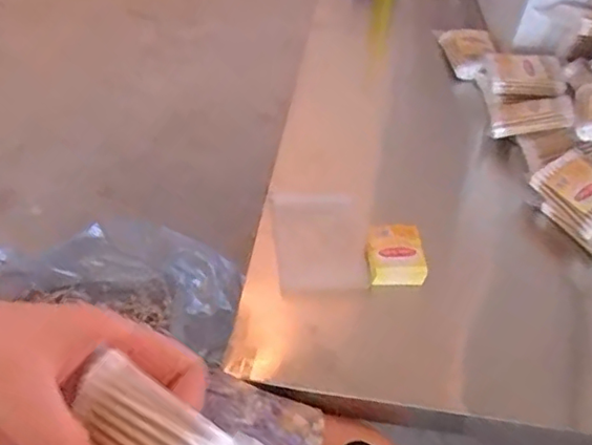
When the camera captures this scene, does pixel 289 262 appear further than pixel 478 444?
No

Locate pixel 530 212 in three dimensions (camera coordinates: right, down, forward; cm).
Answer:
(21.4, -0.9, 56.5)

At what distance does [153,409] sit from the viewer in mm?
217

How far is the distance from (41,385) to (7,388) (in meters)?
0.011

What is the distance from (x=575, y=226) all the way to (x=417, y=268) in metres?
0.148

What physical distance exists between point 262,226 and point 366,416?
17.1 cm

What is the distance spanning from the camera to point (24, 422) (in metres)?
0.212

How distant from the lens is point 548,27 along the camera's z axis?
0.616 metres

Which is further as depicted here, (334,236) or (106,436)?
(334,236)

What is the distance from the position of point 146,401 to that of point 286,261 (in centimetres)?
27.4

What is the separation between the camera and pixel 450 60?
26.49 inches

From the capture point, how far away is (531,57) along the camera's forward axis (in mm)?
635

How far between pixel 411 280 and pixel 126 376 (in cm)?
27.9

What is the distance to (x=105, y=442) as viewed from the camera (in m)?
0.224

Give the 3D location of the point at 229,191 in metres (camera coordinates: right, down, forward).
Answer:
(-0.166, -0.076, 1.575)

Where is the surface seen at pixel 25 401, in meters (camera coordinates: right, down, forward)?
(-0.092, 0.061, 0.216)

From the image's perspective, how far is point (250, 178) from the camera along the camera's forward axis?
1.569m

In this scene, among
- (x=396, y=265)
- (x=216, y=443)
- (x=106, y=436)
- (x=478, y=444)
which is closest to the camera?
(x=216, y=443)

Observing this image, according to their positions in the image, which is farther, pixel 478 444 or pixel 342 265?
pixel 478 444

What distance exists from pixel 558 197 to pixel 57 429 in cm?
43.2

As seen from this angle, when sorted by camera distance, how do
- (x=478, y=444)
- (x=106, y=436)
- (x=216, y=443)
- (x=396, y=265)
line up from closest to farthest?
(x=216, y=443) < (x=106, y=436) < (x=396, y=265) < (x=478, y=444)

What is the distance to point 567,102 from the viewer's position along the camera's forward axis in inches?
22.64

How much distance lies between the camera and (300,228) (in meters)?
0.504
